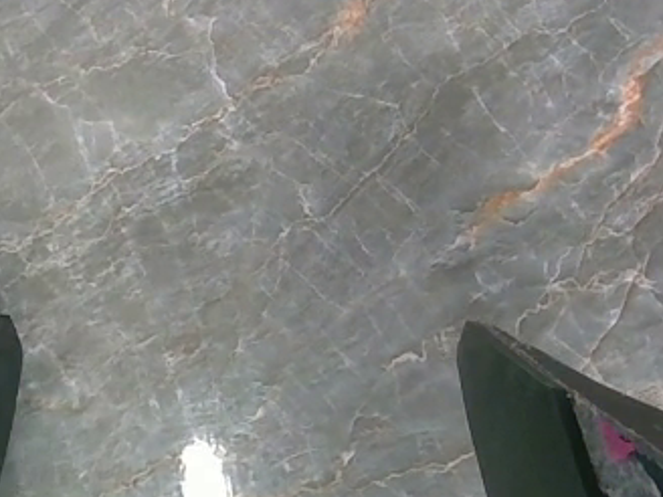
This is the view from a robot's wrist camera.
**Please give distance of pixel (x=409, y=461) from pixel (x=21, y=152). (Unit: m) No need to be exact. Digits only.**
0.22

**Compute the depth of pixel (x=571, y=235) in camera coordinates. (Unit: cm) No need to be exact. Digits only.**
30

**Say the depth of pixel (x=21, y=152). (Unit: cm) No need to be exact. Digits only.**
35

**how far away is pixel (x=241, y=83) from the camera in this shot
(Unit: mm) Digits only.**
335

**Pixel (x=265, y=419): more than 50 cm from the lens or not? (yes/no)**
no

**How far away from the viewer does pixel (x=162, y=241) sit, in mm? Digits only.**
331

